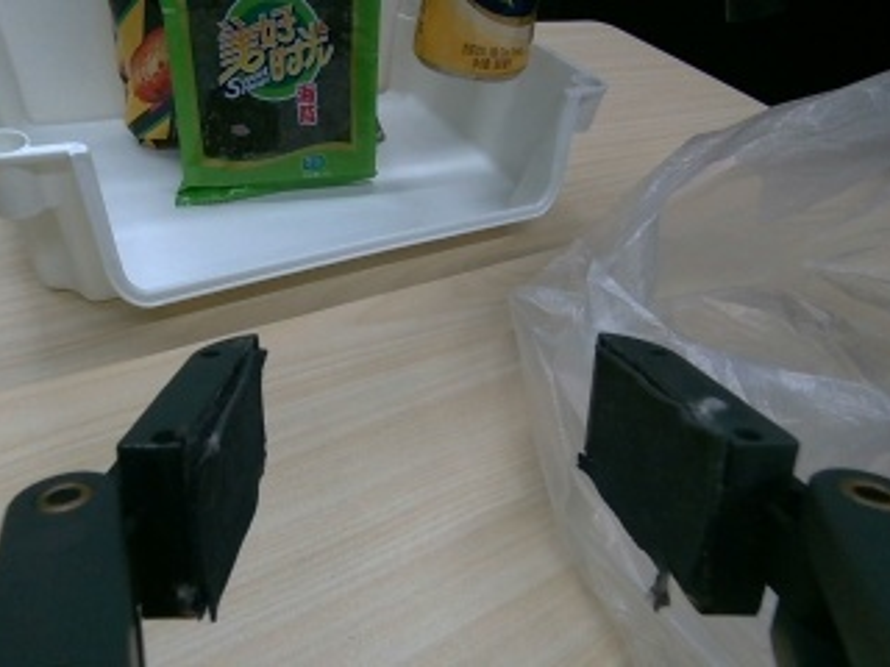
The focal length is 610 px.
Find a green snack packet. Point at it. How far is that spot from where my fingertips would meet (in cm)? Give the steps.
Where the fingertips would meet: at (432, 374), depth ≈ 11.4 cm
Green snack packet: at (271, 56), depth ≈ 29.4 cm
Forward = object depth - fingertip depth = 29.4 - 11.4 = 18.0 cm
Right of the fingertips ≈ -6.3 cm
Down from the fingertips ≈ -14.3 cm
Total distance = √(forward² + right² + down²) = √(18.0² + (-6.3)² + (-14.3)²) = 23.8 cm
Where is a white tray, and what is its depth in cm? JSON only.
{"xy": [474, 154], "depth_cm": 39.9}
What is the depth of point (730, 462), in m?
0.068
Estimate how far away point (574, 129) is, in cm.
31.2
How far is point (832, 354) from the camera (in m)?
0.302
